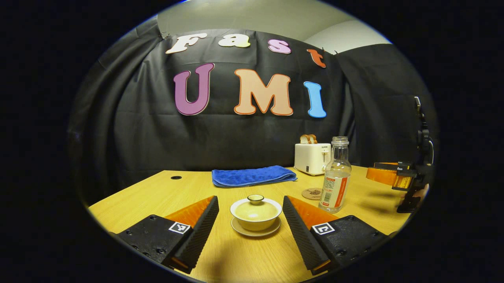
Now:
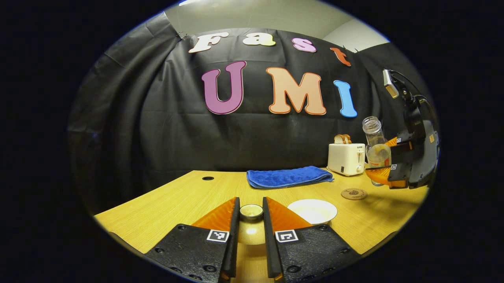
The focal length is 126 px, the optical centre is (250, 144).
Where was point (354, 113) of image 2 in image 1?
[323, 113]
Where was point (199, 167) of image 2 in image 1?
[169, 167]
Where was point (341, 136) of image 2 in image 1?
[306, 136]
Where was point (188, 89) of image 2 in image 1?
[160, 90]
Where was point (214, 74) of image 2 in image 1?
[184, 76]
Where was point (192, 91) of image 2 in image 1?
[164, 92]
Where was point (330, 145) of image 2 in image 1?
[296, 145]
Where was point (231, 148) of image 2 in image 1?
[197, 148]
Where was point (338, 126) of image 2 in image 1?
[305, 126]
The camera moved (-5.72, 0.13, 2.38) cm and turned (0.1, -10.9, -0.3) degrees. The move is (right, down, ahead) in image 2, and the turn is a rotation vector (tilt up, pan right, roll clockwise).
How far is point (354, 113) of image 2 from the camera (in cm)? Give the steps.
Match in image 1: (323, 113)
Lens distortion: too large to triangulate
Depth ≈ 59.9 cm
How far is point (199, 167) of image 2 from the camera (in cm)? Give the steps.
Match in image 1: (169, 167)
Lens distortion: too large to triangulate
Depth ≈ 67.4 cm
